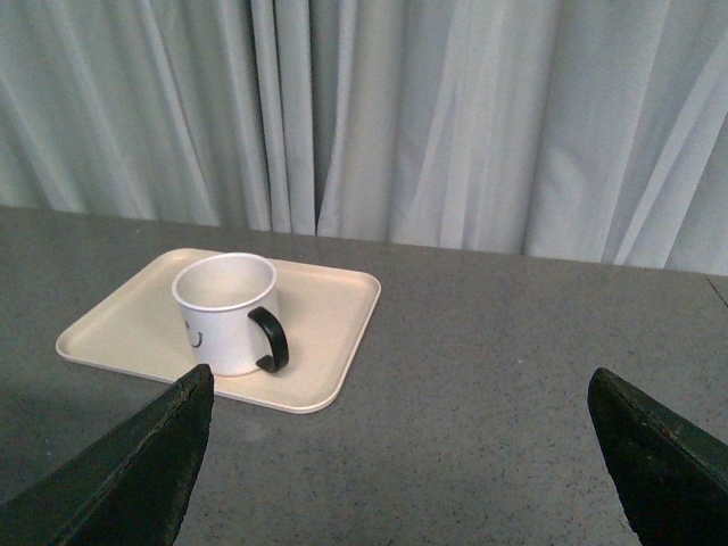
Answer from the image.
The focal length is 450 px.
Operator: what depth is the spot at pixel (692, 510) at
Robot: Around 72 mm.
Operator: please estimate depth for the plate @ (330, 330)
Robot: Around 503 mm.
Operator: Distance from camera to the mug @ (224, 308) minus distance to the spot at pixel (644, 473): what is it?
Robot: Around 312 mm.
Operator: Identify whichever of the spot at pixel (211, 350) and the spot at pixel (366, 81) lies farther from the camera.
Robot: The spot at pixel (366, 81).
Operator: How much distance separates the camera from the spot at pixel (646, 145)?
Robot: Around 505 mm.
